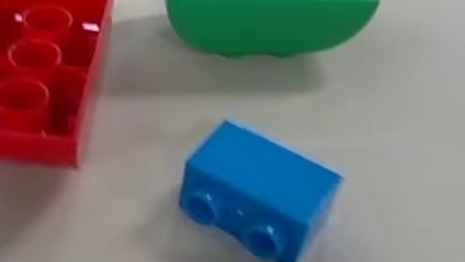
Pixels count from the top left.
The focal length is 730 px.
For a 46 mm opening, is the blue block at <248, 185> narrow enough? Yes.
